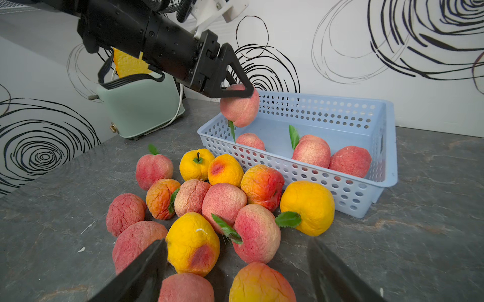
Prompt: Compared with the jaws, is the orange peach at 158,195 on the left or the right?
Response: left

Prompt: Need the left-right offset of the pink peach at 239,109 wrt the fingertips. (Unit: centimetres)
Response: 0.2 right

Prompt: I need to line up with the leaf at 231,233. How far sideways in centimetres?
Response: 0.9 left

Prompt: find the forward offset of the orange peach at 158,195 from the fingertips along the approach axis
(Unit: centimetres)
Response: 16.0

Prompt: For the blue basket at 348,121, what's the left/right correction for the gripper in centimetres?
Response: 27.0 right

Prompt: Distance the end effector must still advance to draw even with the pink peach at 239,109 in centimetres?
Response: 20.8

Prompt: How far in the gripper's pointing direction does the blue basket at 348,121 lie beyond the fingertips in centimetres?
Response: 33.8

Prompt: Please report the distance between the lens and the leaf at 231,233. (Unit: centimetres)
Response: 21.6

